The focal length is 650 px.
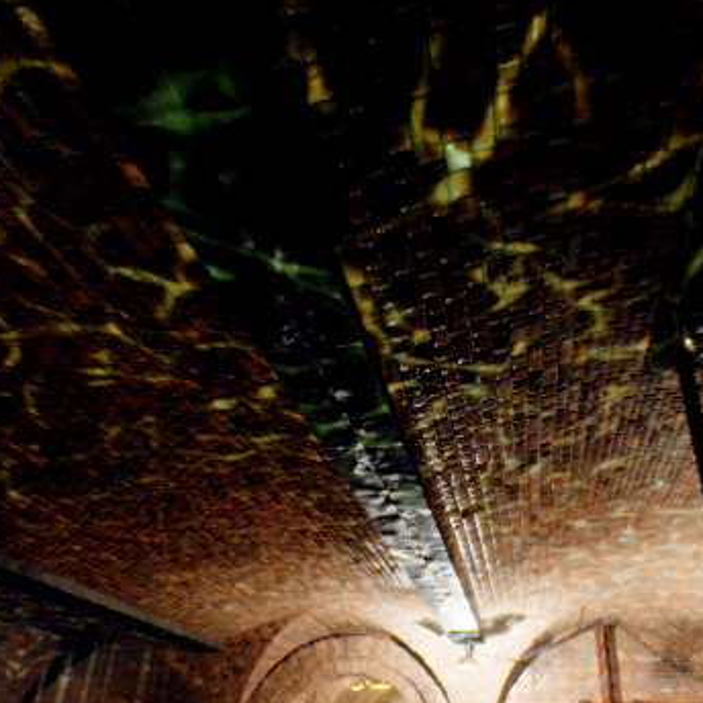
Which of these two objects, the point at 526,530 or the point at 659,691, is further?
the point at 659,691

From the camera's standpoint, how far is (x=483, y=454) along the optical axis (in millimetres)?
5215

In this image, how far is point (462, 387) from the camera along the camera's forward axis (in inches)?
170

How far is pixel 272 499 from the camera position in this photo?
6.68 meters

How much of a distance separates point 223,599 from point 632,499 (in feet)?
22.5

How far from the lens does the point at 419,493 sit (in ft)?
17.4

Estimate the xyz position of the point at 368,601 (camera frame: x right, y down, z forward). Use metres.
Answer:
(0.31, 4.13, 10.44)

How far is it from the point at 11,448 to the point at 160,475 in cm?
123

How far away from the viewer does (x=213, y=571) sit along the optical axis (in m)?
9.32

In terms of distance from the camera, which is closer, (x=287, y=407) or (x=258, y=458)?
(x=287, y=407)

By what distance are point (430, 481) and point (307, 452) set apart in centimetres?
107

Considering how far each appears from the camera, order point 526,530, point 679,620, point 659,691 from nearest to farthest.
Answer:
1. point 526,530
2. point 679,620
3. point 659,691

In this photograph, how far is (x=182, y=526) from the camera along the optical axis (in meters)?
7.79

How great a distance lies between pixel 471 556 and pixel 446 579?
1.51 feet

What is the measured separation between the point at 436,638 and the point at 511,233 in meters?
10.2

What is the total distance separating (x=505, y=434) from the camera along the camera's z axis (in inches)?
196

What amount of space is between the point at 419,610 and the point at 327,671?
13.2 feet

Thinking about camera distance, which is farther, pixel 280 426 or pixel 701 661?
pixel 701 661

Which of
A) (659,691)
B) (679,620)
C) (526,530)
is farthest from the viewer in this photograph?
(659,691)

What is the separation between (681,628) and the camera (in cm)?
1042

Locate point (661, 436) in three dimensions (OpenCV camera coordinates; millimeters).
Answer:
(2632, 727, 5193)

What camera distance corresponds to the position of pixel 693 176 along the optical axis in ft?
9.82

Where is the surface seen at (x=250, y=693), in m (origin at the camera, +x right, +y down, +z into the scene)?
(-1.98, 6.87, 12.87)
